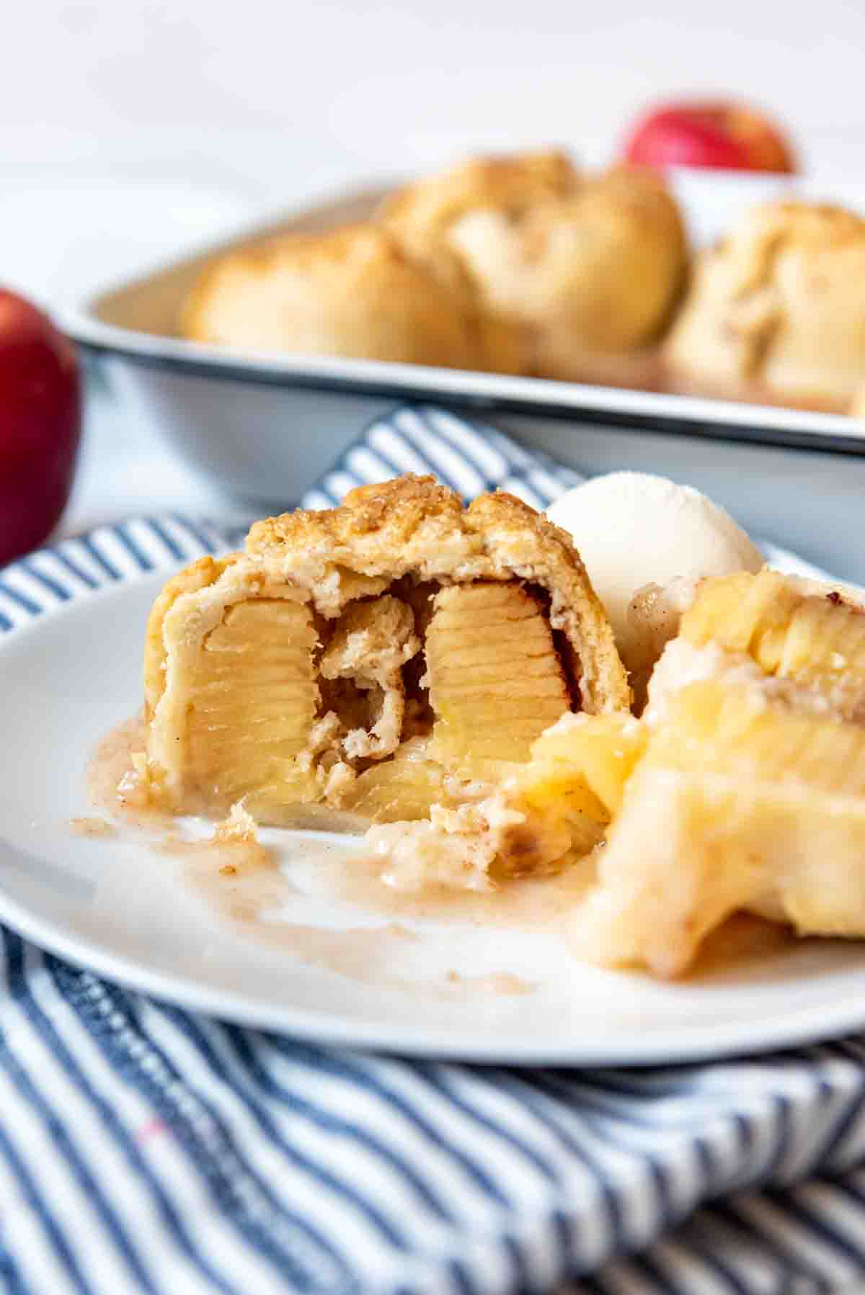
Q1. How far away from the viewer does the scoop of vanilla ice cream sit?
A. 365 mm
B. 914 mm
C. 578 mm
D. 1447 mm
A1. C

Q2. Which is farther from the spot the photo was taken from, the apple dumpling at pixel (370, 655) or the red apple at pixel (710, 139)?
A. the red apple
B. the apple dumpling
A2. A

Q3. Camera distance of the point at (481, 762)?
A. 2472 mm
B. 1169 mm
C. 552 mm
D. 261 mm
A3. C

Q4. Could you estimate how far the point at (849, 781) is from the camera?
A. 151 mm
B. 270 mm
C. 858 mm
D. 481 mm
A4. D

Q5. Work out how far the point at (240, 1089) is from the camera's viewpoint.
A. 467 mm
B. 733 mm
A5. A

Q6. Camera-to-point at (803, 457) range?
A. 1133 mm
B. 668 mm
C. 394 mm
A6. B

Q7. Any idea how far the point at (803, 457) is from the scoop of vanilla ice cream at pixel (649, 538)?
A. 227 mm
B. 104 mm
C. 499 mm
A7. B

